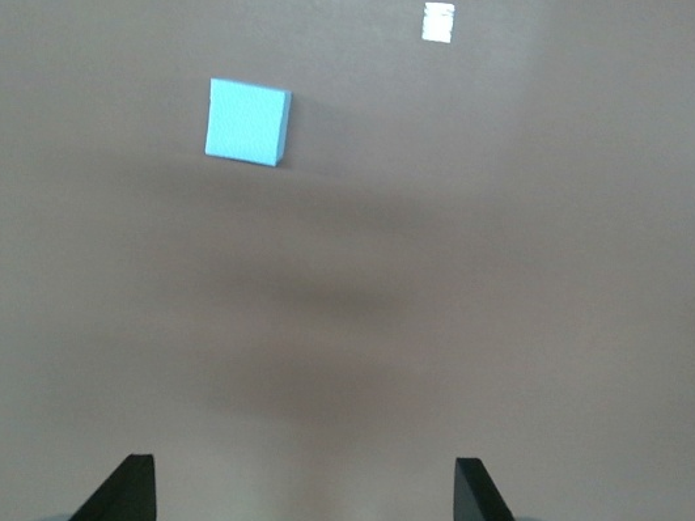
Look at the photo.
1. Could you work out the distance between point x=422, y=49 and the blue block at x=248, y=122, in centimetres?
17.1 cm
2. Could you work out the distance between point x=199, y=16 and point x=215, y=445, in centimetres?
46.3 cm
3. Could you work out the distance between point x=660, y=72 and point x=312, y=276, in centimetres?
37.7 cm
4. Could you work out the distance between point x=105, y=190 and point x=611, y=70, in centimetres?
48.9 cm
